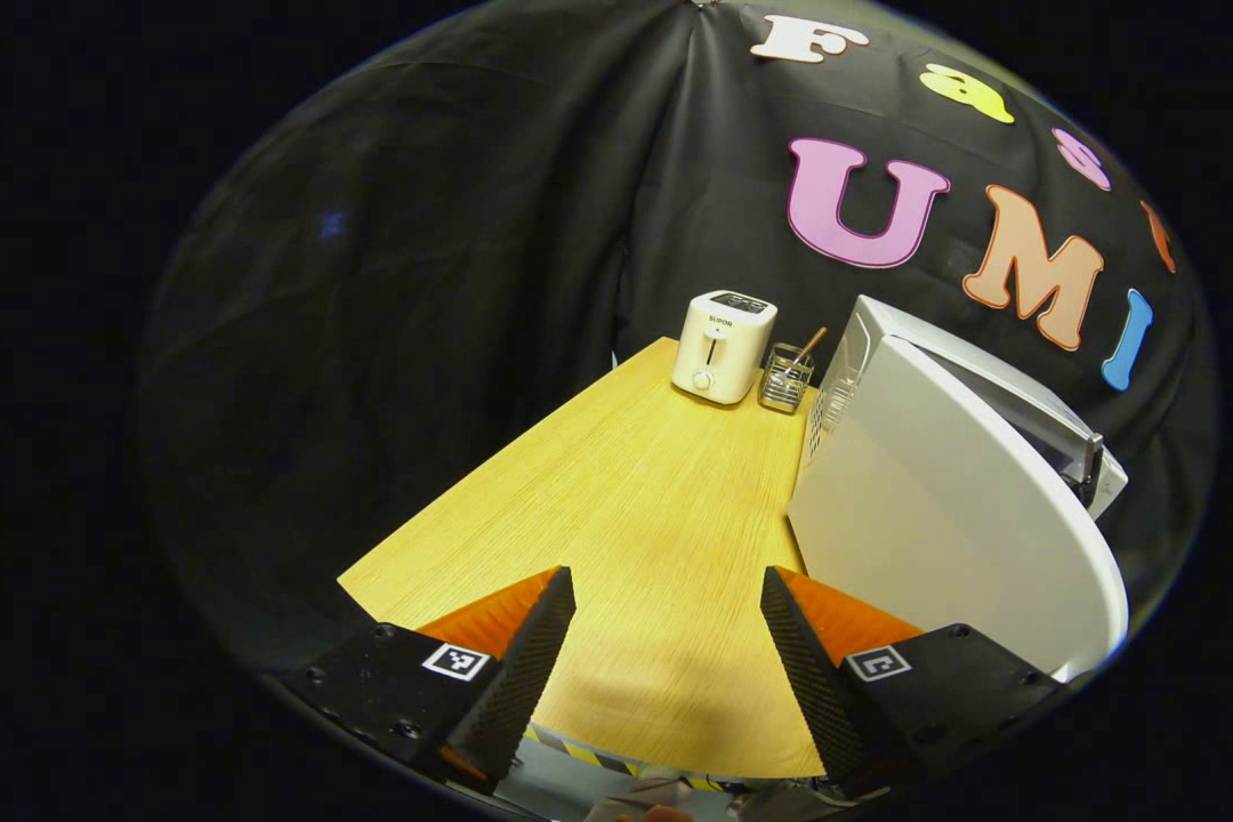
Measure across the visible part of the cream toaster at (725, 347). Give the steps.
Physical span: about 13.0 cm
Endpoints: (681, 332), (760, 360)
Span in the image = sqrt((760 - 681)^2 + (360 - 332)^2) = 84 px
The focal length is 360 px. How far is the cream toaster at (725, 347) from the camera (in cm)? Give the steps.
Distance from the camera = focal length * physical span / span in the image = 360 * 13.0 / 84 = 55.7 cm
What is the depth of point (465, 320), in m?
0.472
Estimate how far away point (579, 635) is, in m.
0.229
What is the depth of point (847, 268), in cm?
60.8
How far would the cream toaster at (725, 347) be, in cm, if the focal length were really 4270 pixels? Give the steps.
Distance from the camera = focal length * physical span / span in the image = 4270 * 13.0 / 84 = 660.8 cm
